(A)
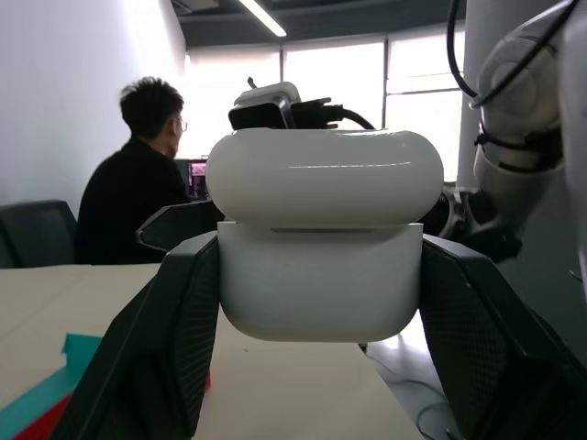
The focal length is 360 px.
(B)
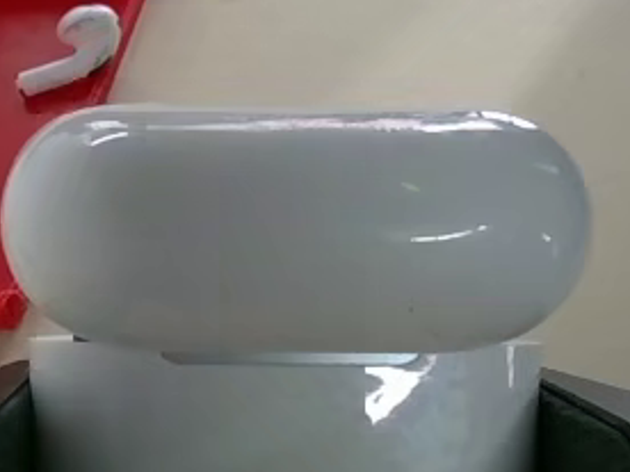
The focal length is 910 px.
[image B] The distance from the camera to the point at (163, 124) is 0.083 m.
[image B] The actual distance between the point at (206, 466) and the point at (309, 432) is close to 0.010 m.
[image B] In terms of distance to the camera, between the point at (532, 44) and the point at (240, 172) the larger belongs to the point at (532, 44).
